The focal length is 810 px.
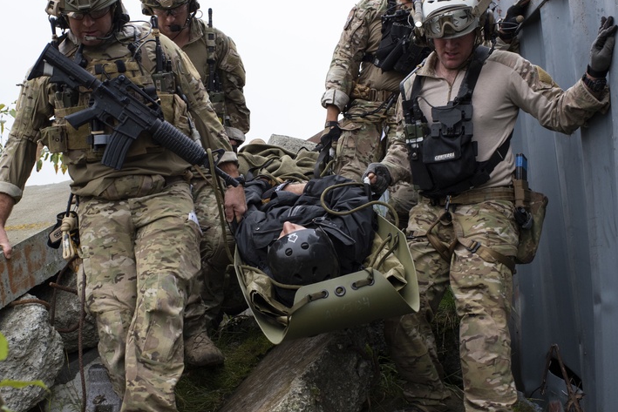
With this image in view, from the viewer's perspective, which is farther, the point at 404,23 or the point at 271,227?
the point at 404,23

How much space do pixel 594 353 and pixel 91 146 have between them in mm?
2367

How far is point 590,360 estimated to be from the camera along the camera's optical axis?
358 centimetres

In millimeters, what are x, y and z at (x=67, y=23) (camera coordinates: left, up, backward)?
(1147, 871, -3826)

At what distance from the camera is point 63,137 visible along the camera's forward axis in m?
3.70

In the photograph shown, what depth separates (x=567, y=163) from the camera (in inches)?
150

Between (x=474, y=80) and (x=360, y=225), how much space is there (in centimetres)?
82

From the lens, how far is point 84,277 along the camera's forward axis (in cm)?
361

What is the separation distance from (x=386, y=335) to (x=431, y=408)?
39 cm

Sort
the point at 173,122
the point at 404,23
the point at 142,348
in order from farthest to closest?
the point at 404,23, the point at 173,122, the point at 142,348

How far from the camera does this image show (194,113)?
4.05 metres

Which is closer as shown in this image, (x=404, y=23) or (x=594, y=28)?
(x=594, y=28)

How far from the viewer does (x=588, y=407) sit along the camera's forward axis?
3612mm

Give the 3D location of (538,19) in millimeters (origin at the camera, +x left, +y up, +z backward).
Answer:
(-1127, 919, -4096)

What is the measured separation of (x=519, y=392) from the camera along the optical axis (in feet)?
13.9

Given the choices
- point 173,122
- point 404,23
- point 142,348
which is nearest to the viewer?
point 142,348

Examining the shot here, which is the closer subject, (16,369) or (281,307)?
(281,307)

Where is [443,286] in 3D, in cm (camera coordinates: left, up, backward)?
(-59, -36, -365)

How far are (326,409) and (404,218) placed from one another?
149 centimetres

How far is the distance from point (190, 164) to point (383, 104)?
142 cm

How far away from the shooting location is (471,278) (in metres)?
3.35

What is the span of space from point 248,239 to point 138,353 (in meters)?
0.69

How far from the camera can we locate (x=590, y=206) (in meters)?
3.41
